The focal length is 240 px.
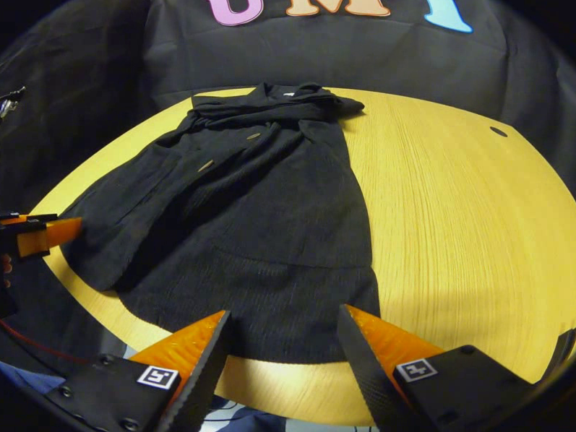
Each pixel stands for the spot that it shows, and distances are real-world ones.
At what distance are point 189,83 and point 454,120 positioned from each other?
998mm

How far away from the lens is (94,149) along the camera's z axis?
2.349 ft

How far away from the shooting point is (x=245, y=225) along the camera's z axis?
199 mm

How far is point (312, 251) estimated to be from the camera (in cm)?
17.5

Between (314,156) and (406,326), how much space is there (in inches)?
8.76

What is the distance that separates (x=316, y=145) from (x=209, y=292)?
9.05 inches

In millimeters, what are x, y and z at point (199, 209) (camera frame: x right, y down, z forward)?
(-79, -8, 202)

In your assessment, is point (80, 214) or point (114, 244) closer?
point (114, 244)

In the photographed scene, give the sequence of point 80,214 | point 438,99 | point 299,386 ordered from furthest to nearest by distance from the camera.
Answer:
1. point 438,99
2. point 80,214
3. point 299,386

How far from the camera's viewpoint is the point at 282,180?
9.55 inches

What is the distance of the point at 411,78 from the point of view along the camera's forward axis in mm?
565

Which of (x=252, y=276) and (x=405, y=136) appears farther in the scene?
(x=405, y=136)

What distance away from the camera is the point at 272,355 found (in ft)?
0.393

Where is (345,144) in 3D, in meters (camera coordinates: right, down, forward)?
(0.077, -0.110, 0.299)

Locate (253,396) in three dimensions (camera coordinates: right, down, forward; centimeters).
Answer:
(-1.9, 12.0, 10.0)

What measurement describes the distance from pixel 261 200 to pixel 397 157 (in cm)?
19.2

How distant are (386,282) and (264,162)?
187mm

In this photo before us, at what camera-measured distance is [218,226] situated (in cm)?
19.8

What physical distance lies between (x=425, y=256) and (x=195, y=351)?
176mm

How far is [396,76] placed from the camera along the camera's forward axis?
1.928 feet

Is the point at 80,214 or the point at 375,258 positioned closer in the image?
the point at 375,258

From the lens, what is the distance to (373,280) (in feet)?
0.508

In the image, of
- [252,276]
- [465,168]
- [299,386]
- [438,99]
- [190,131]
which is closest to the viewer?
[299,386]
